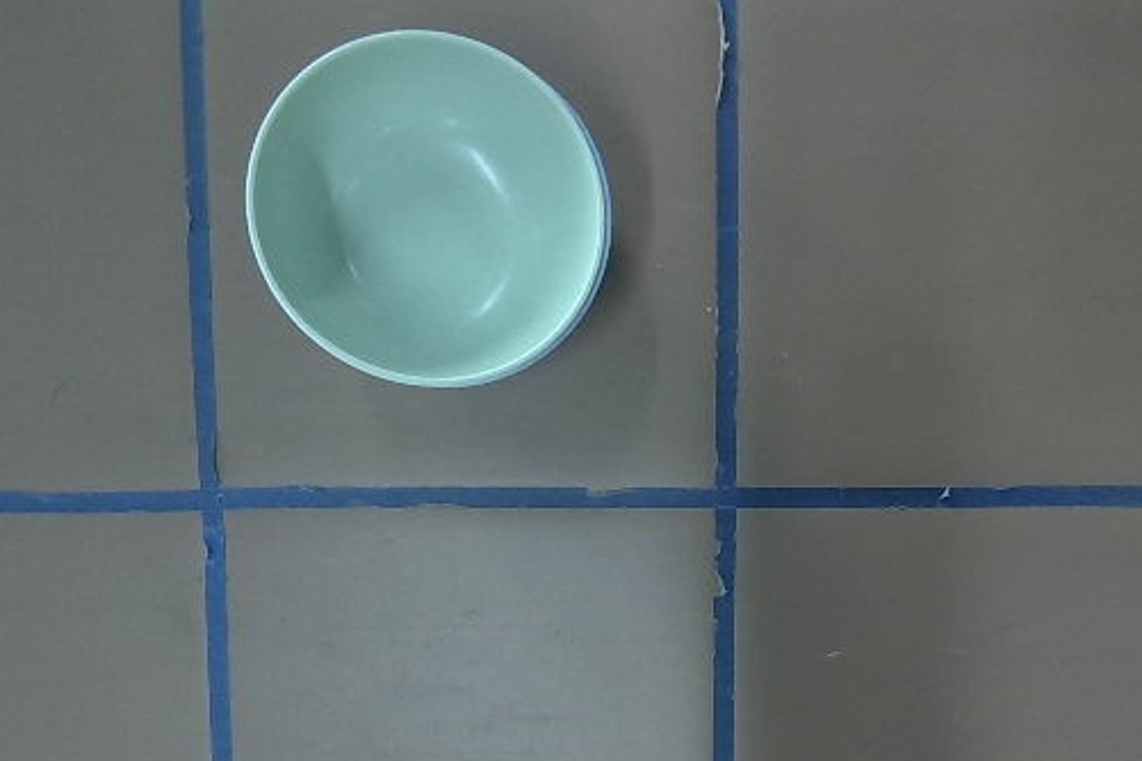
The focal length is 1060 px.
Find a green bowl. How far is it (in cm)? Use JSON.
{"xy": [425, 199], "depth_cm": 46.4}
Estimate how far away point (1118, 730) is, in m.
0.497
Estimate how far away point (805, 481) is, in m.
0.489
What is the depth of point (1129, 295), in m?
0.477
